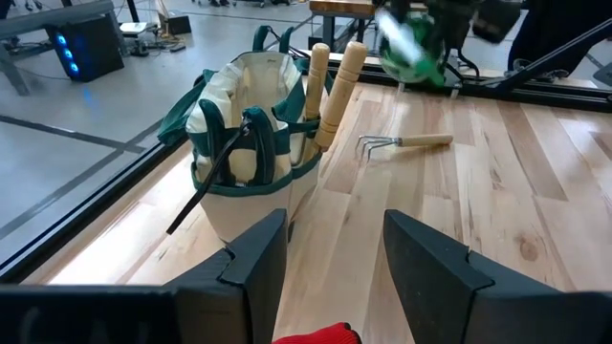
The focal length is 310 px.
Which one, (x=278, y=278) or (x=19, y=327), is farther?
(x=278, y=278)

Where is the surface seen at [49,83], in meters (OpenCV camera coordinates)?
(-2.344, -0.826, 2.775)

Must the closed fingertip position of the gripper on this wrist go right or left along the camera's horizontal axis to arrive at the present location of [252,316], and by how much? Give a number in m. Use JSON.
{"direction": "left", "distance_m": 0.022}

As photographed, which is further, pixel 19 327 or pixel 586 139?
pixel 586 139

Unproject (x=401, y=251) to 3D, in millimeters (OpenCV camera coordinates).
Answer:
(27, 22, 89)

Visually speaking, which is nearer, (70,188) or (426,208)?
(426,208)

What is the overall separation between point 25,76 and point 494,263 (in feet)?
13.097

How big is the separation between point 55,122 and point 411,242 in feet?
9.497

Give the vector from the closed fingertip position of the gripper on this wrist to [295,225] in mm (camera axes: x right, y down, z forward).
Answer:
(-24, 40, 245)

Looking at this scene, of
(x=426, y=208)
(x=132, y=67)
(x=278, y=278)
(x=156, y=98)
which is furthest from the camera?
(x=132, y=67)

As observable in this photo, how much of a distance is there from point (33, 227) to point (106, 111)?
48.10 inches

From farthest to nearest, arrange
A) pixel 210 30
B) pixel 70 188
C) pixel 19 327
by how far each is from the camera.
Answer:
pixel 210 30
pixel 70 188
pixel 19 327

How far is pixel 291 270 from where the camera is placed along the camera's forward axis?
1.010 ft

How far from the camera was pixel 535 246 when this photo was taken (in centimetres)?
33.2

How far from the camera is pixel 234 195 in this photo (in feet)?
0.773

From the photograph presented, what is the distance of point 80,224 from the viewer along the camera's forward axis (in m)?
0.347

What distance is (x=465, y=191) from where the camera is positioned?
0.402m

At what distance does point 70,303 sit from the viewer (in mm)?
35

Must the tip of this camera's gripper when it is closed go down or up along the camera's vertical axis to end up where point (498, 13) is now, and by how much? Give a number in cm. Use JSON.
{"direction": "up", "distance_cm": 18.8}

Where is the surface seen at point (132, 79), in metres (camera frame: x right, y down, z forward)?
(-1.657, -0.897, 2.901)

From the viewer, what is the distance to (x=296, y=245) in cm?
33.3

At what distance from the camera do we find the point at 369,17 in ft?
4.966

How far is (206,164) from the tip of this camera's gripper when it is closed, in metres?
0.153

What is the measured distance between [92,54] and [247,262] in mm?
3549

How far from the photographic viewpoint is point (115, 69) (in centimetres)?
305.1

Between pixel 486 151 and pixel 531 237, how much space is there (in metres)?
0.175

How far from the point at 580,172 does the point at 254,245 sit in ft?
1.761
